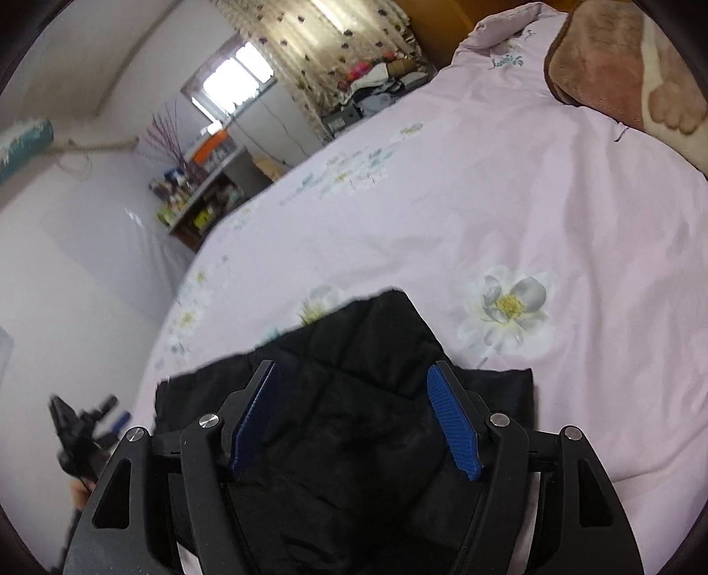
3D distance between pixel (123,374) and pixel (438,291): 154.7cm
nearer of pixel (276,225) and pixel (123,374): pixel (276,225)
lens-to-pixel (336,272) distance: 44.7cm
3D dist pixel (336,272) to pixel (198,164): 183.4cm
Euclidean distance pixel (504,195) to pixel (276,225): 60.9cm
